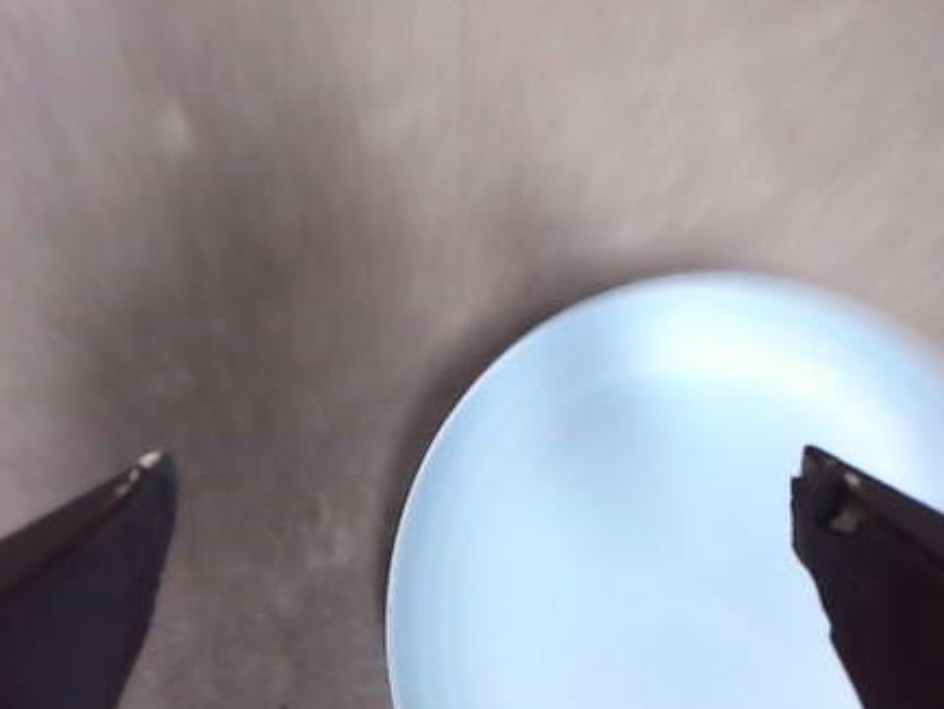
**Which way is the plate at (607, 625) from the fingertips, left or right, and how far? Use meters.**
Right by 0.037 m

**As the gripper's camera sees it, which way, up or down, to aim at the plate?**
Down

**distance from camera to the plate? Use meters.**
0.303 m

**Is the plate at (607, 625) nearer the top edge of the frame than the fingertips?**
No

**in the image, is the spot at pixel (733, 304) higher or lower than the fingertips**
Higher

